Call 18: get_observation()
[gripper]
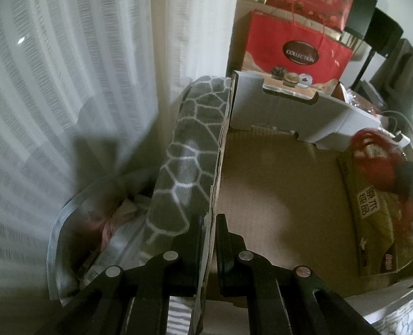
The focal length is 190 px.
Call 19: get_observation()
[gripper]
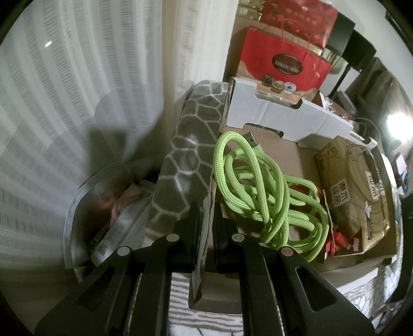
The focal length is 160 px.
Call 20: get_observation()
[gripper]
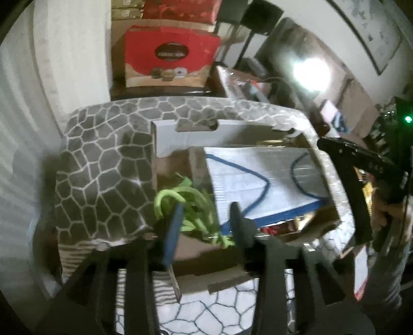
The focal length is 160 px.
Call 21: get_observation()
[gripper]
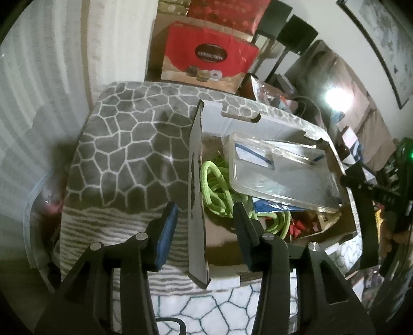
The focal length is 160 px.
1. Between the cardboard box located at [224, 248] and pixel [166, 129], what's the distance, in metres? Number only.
0.169
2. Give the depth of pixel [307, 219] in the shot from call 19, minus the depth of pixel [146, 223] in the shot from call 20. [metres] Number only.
-0.073
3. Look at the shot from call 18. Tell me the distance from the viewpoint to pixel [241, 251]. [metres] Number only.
0.079
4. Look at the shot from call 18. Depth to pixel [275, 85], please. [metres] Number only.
0.540
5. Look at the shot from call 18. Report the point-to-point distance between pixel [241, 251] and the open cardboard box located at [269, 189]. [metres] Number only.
0.086
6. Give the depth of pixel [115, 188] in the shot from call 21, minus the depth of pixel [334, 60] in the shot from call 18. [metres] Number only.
-0.239
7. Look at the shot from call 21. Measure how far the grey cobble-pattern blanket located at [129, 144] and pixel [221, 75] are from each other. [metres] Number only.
0.522
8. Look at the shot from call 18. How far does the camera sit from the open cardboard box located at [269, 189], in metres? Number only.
0.153
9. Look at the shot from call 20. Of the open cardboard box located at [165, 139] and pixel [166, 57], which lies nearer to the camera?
open cardboard box located at [165, 139]
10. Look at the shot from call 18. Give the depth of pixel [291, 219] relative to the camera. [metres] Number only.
0.139
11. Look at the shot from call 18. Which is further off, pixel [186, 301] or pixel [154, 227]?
pixel [154, 227]
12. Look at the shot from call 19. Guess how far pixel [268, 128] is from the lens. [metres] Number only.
0.180
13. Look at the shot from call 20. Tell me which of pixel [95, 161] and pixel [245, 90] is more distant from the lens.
pixel [245, 90]
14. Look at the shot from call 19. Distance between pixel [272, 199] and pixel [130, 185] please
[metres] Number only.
0.407
